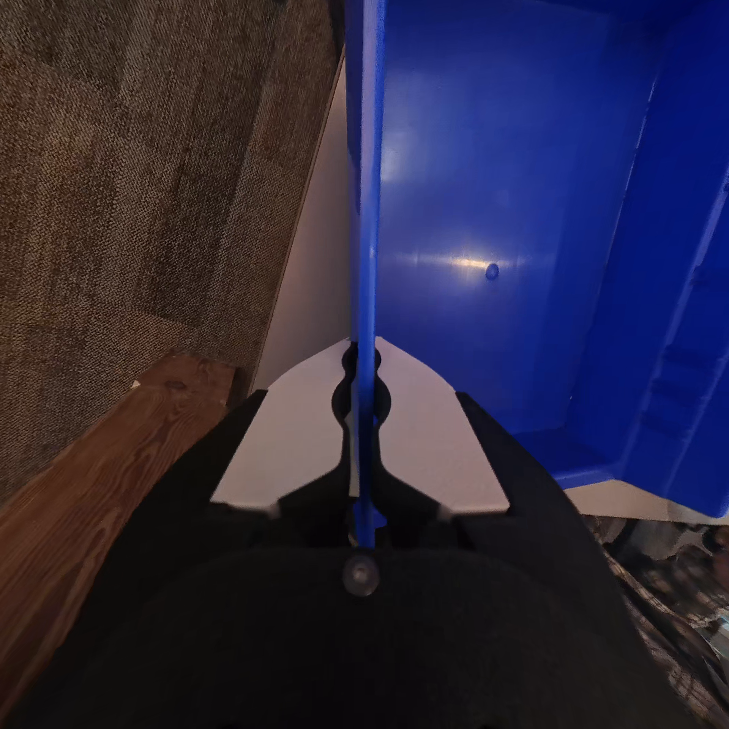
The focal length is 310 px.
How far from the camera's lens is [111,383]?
86.7 centimetres

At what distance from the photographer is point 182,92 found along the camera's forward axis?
0.749m

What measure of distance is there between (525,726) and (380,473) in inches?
1.68

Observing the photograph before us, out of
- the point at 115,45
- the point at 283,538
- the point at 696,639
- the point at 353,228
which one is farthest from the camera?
the point at 115,45

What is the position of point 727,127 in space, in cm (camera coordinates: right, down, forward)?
(19.0, -12.4, 16.0)

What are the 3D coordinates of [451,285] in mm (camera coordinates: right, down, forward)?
(55, -50, 194)

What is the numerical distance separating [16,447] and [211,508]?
1.226 meters

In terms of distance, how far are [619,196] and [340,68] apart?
20.9 centimetres

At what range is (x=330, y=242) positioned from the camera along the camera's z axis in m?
0.242

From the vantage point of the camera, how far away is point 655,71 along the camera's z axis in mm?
179

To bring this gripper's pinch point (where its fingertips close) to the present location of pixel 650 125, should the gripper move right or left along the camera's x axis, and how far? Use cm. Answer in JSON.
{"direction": "right", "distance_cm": 17.6}

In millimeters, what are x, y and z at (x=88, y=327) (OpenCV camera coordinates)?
(-737, -98, 817)

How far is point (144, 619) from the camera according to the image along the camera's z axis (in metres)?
0.044

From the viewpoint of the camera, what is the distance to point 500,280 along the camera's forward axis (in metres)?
0.201

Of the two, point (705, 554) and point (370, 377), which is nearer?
point (370, 377)

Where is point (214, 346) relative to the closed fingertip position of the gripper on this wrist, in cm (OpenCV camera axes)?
(-45.1, -4.3, 78.0)

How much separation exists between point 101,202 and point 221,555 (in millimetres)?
1038

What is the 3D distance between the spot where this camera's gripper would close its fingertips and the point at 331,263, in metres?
0.128

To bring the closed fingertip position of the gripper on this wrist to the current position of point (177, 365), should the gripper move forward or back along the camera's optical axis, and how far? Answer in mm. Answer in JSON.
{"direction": "forward", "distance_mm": 649}

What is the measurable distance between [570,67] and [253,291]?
87.1 centimetres

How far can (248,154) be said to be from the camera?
0.823m

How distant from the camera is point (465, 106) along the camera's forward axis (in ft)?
0.535

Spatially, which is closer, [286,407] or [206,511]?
[206,511]

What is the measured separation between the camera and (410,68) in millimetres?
152

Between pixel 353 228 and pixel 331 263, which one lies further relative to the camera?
pixel 331 263

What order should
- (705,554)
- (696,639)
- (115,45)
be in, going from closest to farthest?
1. (696,639)
2. (705,554)
3. (115,45)

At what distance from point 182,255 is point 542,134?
35.76 inches
